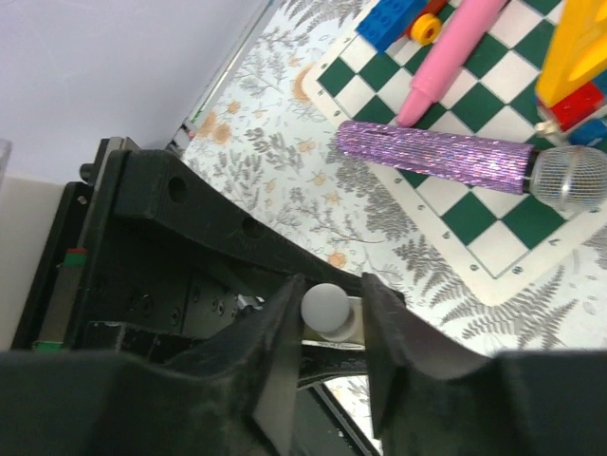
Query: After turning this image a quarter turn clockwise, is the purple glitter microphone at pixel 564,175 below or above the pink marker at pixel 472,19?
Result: Below.
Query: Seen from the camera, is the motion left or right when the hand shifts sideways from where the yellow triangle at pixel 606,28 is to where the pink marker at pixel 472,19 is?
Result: Left.
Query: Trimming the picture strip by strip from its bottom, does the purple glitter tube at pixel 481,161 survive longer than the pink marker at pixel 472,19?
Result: No.
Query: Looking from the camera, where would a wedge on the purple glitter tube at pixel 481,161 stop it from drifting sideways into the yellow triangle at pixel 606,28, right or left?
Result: Right.
